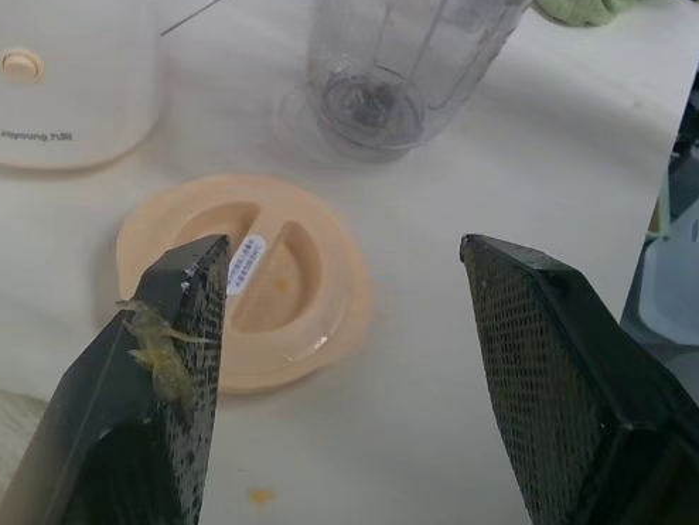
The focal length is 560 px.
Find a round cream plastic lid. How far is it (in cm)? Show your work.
Location: (299, 303)
Endpoints: (163, 192), (338, 357)
Size in pixels = √((338 - 163)² + (357 - 192)²) = 241 px
Actual size ≈ 13.3 cm
Depth = focal length × actual size / size in pixels = 560 × 13.3 / 241 = 30.9 cm
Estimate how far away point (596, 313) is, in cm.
6.8
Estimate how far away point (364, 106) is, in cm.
34.4
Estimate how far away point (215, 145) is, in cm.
37.0
